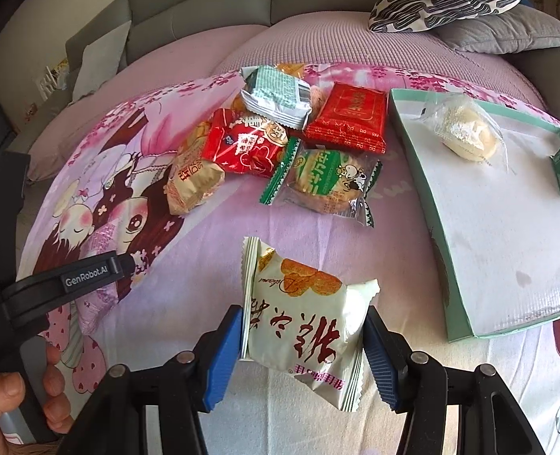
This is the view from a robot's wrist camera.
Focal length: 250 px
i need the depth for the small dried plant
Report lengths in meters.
Can't see any small dried plant
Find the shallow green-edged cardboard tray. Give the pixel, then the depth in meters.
451,282, 0.106 m
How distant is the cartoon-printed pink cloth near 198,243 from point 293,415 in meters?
0.138
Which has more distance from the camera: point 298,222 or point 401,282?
point 298,222
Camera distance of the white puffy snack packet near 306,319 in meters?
0.098
